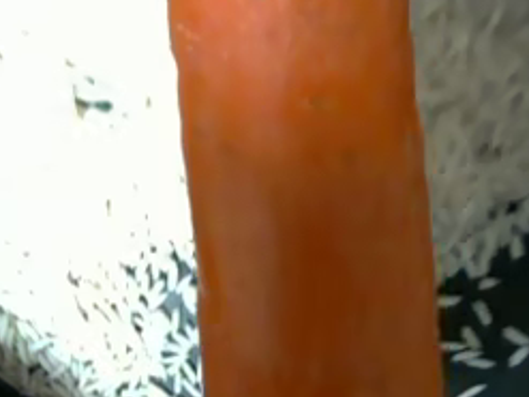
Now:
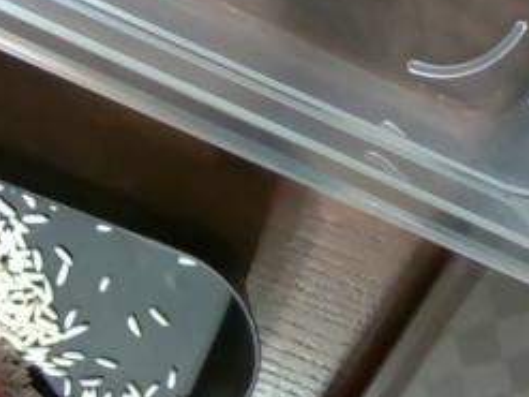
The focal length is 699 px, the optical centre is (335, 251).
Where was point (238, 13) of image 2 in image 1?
out of view
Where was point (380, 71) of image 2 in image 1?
out of view
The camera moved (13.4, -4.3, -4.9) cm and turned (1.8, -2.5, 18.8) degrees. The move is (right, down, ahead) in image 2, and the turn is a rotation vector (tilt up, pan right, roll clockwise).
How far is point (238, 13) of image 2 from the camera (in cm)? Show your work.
In image 1: out of view, so can't triangulate
Depth by eye: about 17.1 cm
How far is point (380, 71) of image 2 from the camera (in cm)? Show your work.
In image 1: out of view, so can't triangulate
Depth by eye: about 17.7 cm
